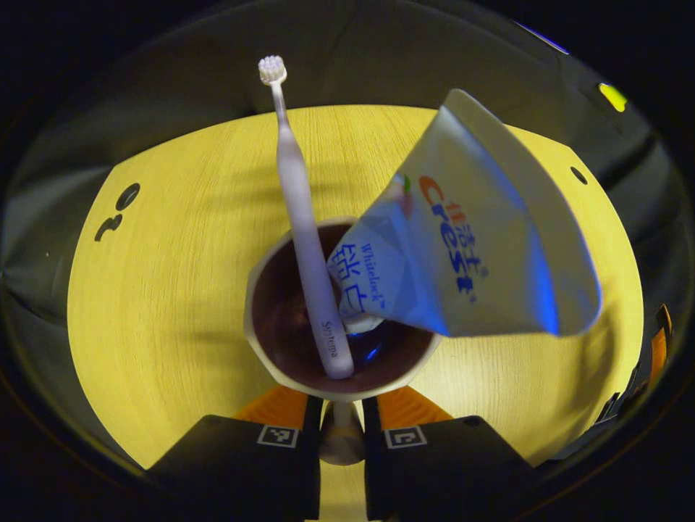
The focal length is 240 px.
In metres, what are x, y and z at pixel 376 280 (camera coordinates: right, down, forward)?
(0.009, 0.007, 0.071)

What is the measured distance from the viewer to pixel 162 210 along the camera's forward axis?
0.215m

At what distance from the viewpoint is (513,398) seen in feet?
0.502

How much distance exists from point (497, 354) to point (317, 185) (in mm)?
263

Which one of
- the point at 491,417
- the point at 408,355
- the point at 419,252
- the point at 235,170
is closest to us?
the point at 419,252

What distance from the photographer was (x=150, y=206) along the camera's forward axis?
21.8 cm

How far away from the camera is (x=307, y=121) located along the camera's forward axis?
26.3cm

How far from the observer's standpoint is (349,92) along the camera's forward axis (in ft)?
0.741

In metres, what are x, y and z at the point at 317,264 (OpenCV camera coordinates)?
(-0.012, 0.001, 0.088)

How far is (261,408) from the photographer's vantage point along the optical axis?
0.246ft

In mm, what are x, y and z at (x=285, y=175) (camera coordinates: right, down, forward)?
(-26, -42, 91)

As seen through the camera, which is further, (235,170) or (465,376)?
(235,170)

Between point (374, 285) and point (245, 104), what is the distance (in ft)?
1.062

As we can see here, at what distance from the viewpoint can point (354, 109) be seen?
27.2 centimetres

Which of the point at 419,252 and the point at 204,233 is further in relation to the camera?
the point at 204,233

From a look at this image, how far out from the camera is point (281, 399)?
0.277 ft

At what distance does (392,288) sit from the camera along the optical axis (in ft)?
0.218

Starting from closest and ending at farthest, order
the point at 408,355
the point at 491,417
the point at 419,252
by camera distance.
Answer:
the point at 419,252, the point at 408,355, the point at 491,417

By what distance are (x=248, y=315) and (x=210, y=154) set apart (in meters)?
0.288

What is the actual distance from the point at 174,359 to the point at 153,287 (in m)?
0.090

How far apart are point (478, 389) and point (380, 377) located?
15.6cm

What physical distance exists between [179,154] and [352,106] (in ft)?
0.897

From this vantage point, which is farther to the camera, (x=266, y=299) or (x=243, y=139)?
(x=243, y=139)
